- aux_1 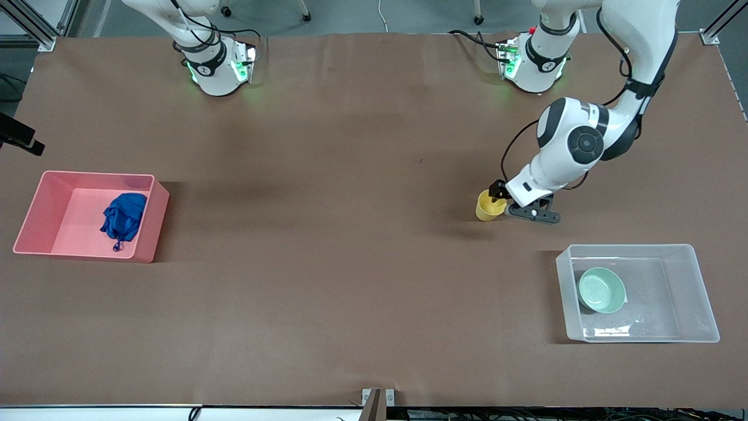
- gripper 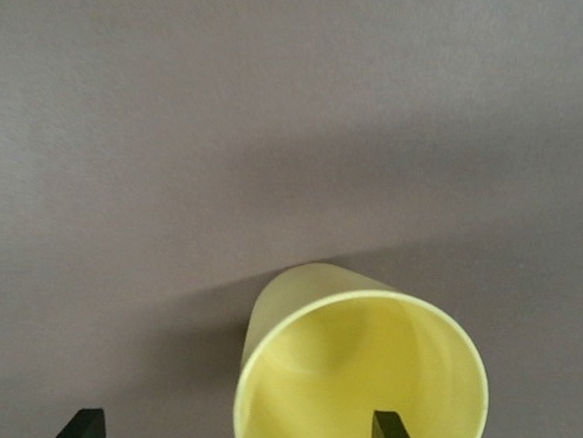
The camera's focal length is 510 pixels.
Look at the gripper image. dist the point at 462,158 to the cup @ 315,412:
12.6 centimeters
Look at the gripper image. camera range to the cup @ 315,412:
20.3 centimeters
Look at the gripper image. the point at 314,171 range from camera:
22.0 centimeters
